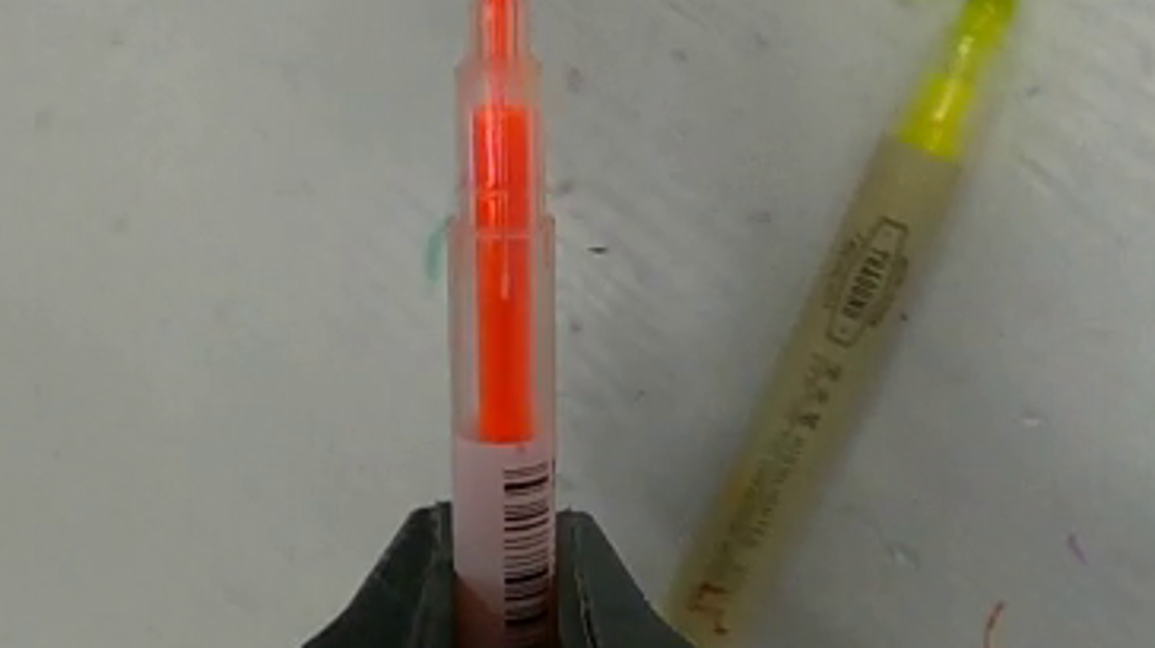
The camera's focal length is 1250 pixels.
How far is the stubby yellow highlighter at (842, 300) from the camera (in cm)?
17.1
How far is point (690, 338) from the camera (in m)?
0.18
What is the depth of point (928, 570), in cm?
17.0
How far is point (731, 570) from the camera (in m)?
0.18
